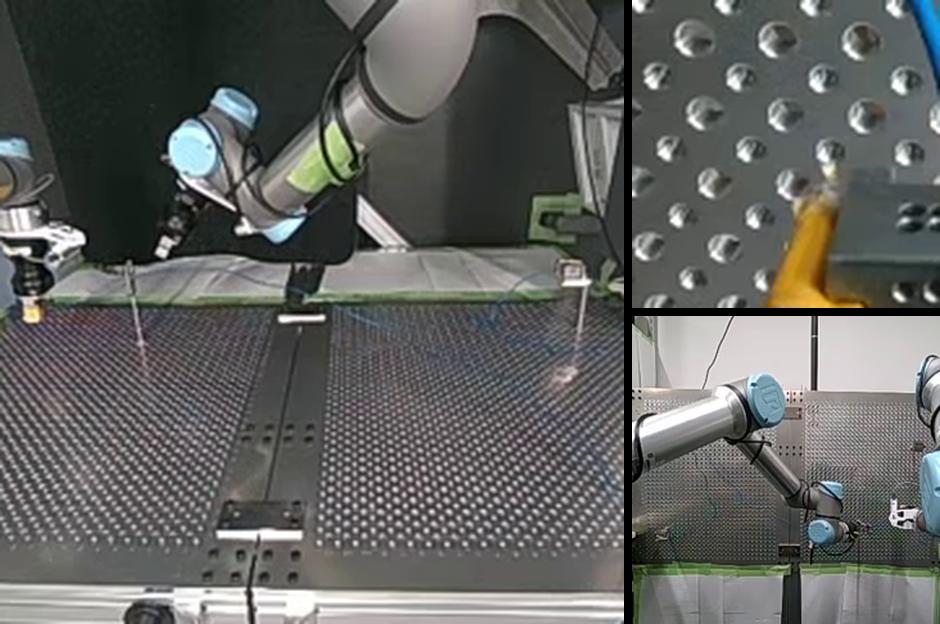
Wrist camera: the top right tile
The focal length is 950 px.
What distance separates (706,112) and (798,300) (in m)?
0.139

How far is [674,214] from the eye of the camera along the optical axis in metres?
0.265

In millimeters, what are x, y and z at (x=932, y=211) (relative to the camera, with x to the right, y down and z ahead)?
(17, 7, 115)

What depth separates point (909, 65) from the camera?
0.741 feet

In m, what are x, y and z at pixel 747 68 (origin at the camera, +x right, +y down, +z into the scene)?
(-0.009, -0.021, 0.237)

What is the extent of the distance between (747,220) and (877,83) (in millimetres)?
54

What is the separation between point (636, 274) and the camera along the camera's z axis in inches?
10.85

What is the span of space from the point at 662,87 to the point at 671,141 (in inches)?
0.64

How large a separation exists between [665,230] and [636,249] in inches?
0.44

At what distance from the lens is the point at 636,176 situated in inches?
10.36

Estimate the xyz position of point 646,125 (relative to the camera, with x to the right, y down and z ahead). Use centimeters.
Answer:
(-3.4, -0.7, 25.1)

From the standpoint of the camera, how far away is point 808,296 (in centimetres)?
11.4

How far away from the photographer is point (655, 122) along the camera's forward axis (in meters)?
0.250

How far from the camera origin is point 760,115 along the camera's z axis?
0.242m

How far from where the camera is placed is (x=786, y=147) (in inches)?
9.65

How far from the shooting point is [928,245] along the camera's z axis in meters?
0.110
